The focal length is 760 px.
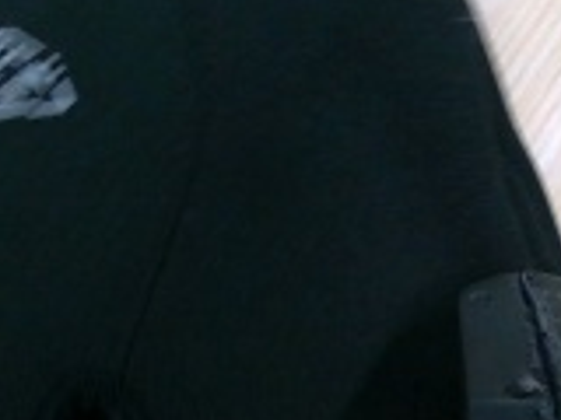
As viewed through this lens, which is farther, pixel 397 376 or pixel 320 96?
pixel 320 96

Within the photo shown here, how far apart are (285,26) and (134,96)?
0.098 ft

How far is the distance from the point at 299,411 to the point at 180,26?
7.2cm

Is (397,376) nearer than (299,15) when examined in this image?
Yes

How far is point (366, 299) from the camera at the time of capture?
111 millimetres

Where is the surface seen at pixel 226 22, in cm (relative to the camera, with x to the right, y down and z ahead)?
(-0.8, -3.2, 14.1)

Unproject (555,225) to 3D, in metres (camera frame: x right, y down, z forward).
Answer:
(0.048, 0.002, 0.129)

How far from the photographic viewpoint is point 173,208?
11.9 centimetres

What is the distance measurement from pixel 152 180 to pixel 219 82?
0.023 metres

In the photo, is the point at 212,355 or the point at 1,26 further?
the point at 1,26

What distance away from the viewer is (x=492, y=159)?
0.125 meters

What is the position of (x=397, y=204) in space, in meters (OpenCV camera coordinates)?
(0.019, -0.001, 0.120)

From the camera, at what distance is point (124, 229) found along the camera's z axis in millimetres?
115

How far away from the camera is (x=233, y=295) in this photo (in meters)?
0.110

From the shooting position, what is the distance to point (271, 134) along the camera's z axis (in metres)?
0.128

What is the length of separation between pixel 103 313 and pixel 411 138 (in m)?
0.055

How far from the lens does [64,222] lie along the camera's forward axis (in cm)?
11.3

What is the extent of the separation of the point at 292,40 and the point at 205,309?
0.180 ft

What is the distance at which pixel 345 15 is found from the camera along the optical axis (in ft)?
0.471

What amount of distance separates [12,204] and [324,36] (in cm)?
5.9

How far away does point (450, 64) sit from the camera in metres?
0.137
